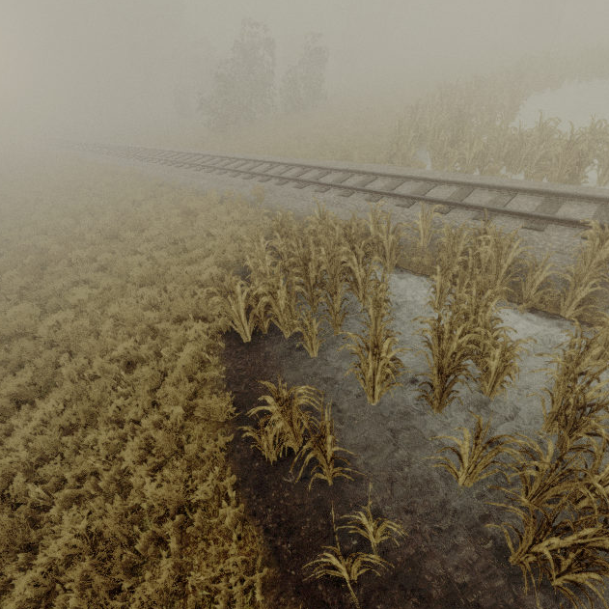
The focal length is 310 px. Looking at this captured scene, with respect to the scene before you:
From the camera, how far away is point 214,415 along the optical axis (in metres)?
5.77

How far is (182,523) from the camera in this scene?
469 centimetres

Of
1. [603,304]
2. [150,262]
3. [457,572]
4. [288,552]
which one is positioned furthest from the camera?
[150,262]

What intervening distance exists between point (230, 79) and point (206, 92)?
1828 cm

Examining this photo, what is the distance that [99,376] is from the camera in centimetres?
742

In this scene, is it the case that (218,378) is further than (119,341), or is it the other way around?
(119,341)

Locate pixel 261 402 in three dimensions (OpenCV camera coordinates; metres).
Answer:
(-0.87, 1.96, 6.14)

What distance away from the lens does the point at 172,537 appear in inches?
174

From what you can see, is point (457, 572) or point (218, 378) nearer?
point (457, 572)

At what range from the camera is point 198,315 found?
856cm

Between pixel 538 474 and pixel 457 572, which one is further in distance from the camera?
pixel 457 572

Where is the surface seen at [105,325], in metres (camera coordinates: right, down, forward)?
(-5.30, 0.56, 8.20)

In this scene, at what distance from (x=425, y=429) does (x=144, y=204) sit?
55.9 feet

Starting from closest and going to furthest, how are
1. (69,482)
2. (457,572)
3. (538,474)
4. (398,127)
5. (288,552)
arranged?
(538,474), (457,572), (288,552), (69,482), (398,127)

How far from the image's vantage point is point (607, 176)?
10.2 m

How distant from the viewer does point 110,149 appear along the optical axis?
30633 mm

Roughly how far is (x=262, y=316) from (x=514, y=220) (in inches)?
284

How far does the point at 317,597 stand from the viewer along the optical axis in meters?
3.84

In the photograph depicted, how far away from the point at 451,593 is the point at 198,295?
7.63 m

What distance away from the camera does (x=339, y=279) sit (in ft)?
25.2

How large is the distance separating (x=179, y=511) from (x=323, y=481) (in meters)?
2.33

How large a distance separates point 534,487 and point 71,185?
28.9m

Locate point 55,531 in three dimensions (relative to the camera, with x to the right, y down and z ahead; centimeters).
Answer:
(-386, 352, 477)
